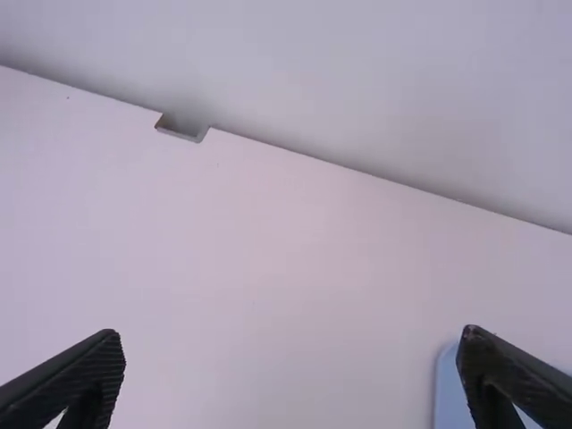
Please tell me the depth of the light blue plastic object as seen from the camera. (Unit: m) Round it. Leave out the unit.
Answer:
0.31
